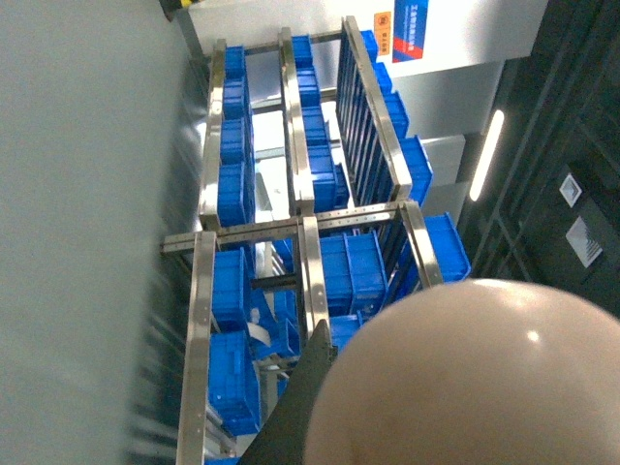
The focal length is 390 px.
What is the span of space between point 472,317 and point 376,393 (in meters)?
0.022

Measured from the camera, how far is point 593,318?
69 millimetres

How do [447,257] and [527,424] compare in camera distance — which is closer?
[527,424]

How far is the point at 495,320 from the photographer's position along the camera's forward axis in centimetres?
7.0

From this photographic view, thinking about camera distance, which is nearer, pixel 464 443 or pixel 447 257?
pixel 464 443

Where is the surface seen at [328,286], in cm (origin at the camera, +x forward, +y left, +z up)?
(189.5, -4.3, -22.1)

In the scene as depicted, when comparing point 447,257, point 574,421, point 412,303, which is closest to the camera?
point 574,421

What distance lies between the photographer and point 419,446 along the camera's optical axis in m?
0.061

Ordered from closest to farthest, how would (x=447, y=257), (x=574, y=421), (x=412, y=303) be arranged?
(x=574, y=421) → (x=412, y=303) → (x=447, y=257)

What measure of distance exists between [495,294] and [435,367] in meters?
0.020

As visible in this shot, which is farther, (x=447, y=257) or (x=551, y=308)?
(x=447, y=257)

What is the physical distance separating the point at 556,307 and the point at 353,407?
41mm

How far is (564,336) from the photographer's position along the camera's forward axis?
0.065 meters

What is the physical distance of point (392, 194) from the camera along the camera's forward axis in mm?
2235

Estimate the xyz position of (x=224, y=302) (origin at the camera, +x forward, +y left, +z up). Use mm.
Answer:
(1879, 462, -299)

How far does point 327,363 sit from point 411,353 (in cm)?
3.2

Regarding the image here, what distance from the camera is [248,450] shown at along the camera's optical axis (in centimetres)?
7.7

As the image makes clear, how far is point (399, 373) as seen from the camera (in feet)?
0.225

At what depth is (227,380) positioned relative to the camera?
1.760 meters

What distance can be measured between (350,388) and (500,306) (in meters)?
0.032

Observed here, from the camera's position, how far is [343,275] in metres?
1.922

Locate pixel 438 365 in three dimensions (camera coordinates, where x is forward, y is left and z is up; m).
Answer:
(0.067, -0.020, -0.022)

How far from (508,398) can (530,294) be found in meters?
0.022
